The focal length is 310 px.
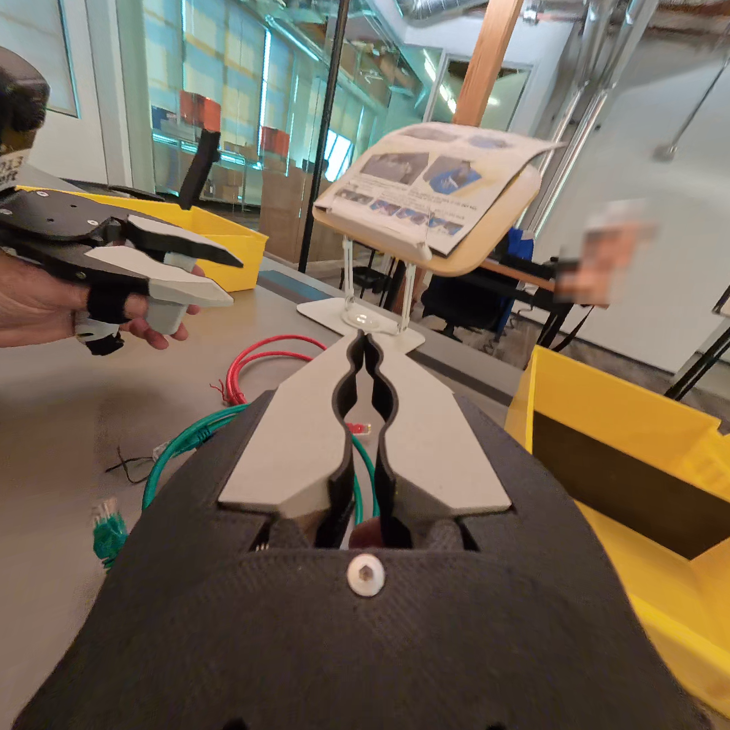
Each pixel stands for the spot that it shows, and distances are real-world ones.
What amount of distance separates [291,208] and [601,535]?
367.4 centimetres

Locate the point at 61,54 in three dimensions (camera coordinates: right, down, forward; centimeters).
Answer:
(-345.6, -352.5, 348.2)

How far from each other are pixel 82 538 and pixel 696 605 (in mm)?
461

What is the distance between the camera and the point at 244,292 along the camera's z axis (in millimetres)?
589

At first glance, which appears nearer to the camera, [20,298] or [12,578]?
[12,578]

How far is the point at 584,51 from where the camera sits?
8.768 feet

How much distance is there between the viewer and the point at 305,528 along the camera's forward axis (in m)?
0.07

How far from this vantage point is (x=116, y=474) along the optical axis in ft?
0.73

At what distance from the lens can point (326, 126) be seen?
167.2 cm

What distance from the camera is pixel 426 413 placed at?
0.286ft

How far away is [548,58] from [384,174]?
3878 millimetres

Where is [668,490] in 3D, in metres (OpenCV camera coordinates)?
(0.277, 0.115, 0.280)

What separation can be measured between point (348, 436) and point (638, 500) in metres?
0.36

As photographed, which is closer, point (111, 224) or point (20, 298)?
point (20, 298)

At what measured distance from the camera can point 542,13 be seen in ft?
9.19

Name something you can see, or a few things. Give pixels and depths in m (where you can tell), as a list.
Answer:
- green plug (108,529): 0.159 m
- black twist tie (126,470)
- green cord (178,446)
- red cord (235,375)
- red plug (359,427)

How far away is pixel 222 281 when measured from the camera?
53.5 cm
